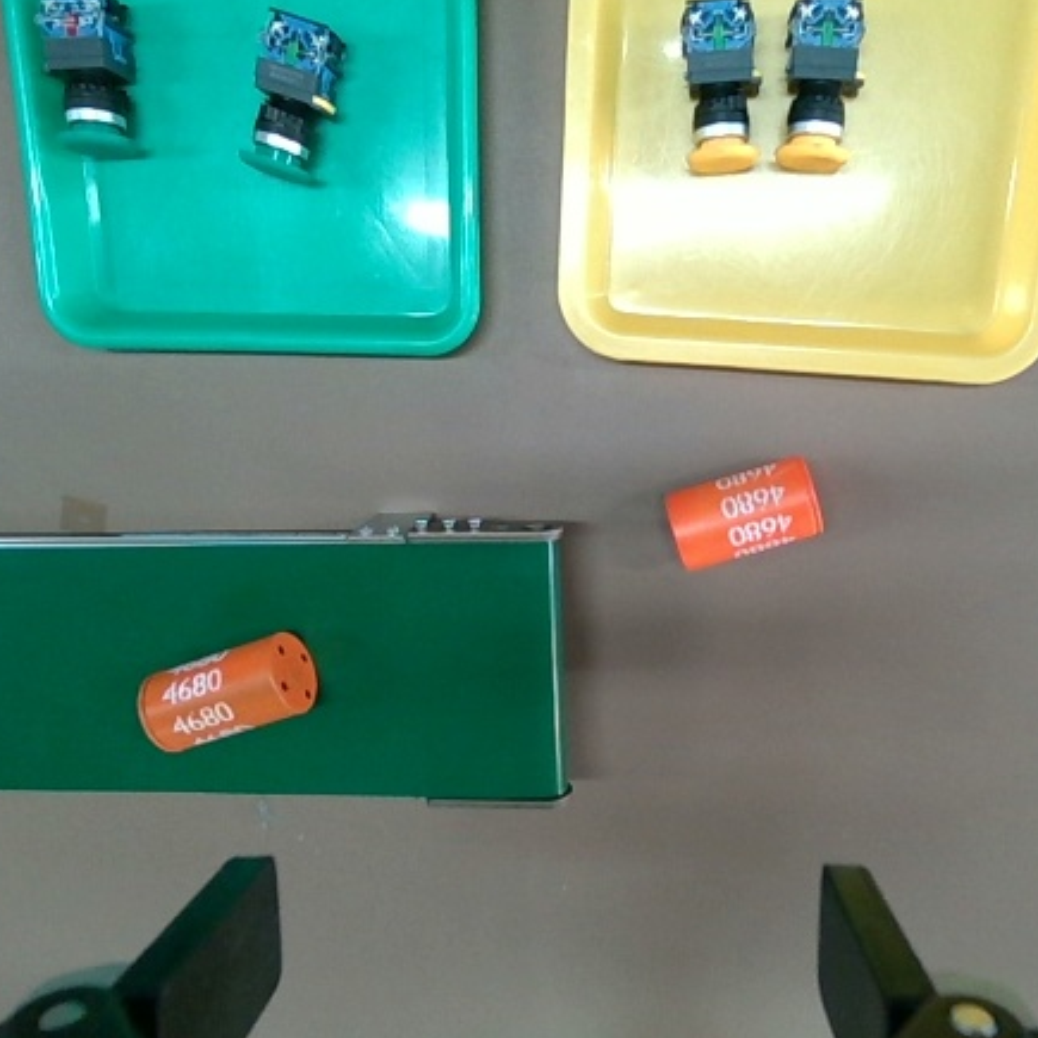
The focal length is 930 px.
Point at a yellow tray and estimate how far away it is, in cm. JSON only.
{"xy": [907, 266], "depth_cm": 51.0}
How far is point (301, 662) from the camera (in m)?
0.51
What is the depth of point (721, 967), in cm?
61.9
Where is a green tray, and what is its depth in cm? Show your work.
Position in the image: (170, 249)
Edges: (22, 164), (478, 164)
Apparent size = 478 - 22 = 456 px
Actual size ≈ 25.3 cm
Depth = focal length * actual size / apparent size = 930 * 25.3 / 456 = 51.6 cm
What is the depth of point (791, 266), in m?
0.51
